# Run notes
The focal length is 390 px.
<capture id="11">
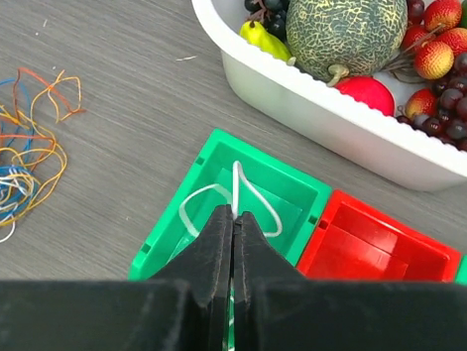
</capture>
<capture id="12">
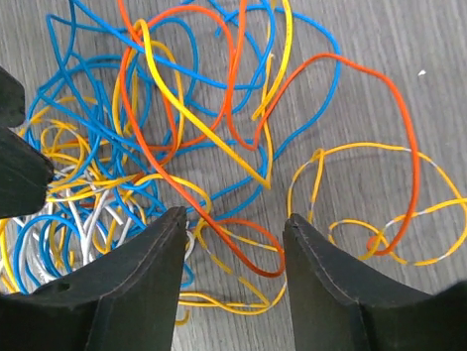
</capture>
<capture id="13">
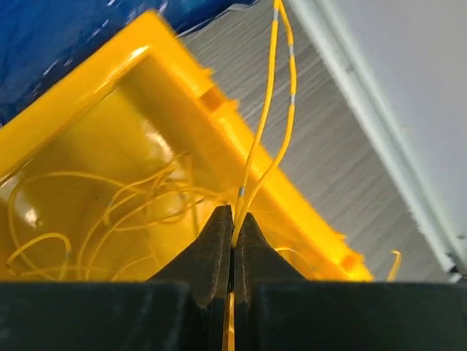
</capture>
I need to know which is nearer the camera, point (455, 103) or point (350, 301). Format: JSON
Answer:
{"estimate": "point (350, 301)"}
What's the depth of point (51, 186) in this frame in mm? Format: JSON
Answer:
{"estimate_mm": 188}
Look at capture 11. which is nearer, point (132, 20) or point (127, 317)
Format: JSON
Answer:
{"estimate": "point (127, 317)"}
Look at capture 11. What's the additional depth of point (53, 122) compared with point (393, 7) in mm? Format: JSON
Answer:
{"estimate_mm": 94}
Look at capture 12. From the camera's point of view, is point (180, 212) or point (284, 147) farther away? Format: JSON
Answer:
{"estimate": "point (284, 147)"}
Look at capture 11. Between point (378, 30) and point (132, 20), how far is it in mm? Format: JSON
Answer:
{"estimate_mm": 298}
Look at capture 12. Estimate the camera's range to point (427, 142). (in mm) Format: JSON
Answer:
{"estimate_mm": 182}
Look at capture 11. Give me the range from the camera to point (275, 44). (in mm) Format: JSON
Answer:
{"estimate_mm": 390}
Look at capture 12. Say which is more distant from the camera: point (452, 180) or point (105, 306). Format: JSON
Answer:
{"estimate": "point (452, 180)"}
